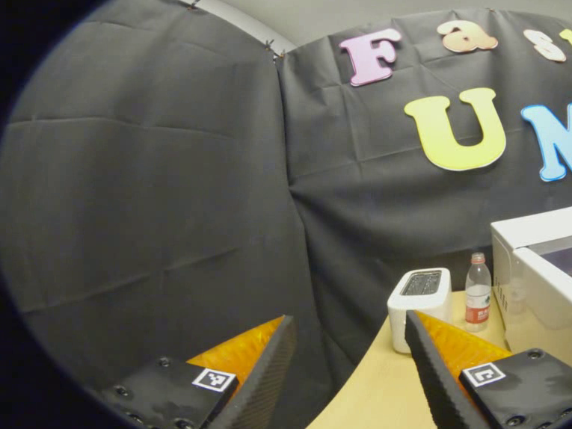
the white box-shaped appliance at (420, 294) ↔ the spot at (529, 240) distance (cm):
28
range to the white box-shaped appliance at (420, 294) (cm):
43
farther one between the spot at (529, 240) and the spot at (206, 345):
spot at (206, 345)
